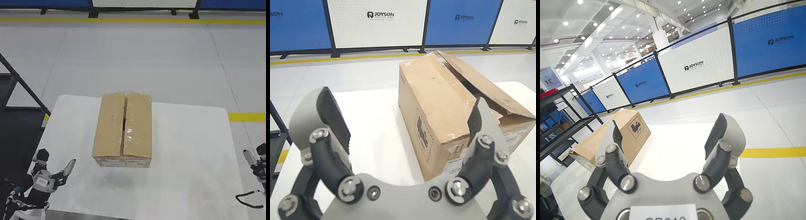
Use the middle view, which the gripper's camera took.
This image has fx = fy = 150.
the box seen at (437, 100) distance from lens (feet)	1.0
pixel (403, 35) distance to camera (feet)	7.5
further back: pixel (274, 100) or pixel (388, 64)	pixel (388, 64)
